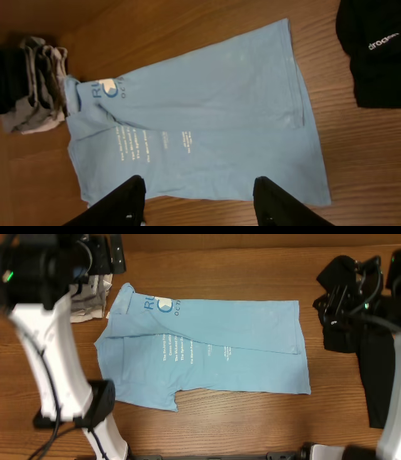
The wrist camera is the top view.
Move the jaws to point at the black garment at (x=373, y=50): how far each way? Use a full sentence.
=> The sideways and vertical offset from the gripper's axis to the black garment at (x=373, y=50) is 26.0 centimeters right and 3.0 centimeters up.
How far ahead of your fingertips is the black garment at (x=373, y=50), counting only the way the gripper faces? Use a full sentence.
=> For the fingertips to be even with the black garment at (x=373, y=50), the arm must advance 24.3 centimeters.
